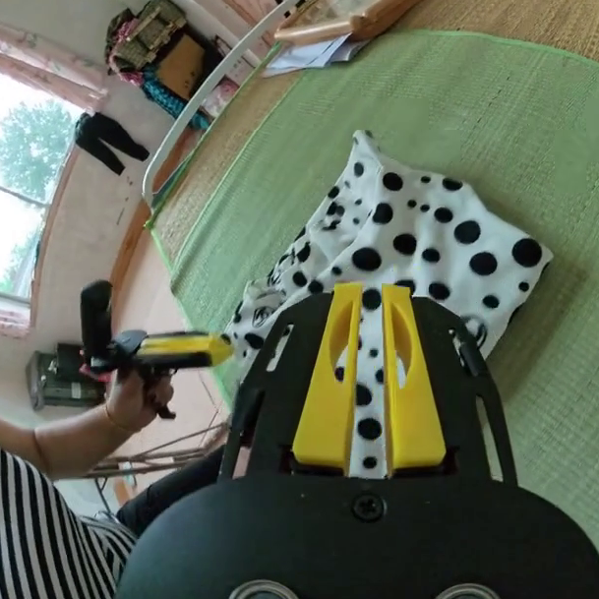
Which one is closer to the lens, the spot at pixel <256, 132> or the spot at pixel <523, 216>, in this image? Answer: the spot at pixel <523, 216>
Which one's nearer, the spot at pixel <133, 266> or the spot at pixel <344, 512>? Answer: the spot at pixel <344, 512>
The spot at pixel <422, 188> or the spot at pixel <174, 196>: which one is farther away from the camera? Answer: the spot at pixel <174, 196>
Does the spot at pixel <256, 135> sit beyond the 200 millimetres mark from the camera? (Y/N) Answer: Y
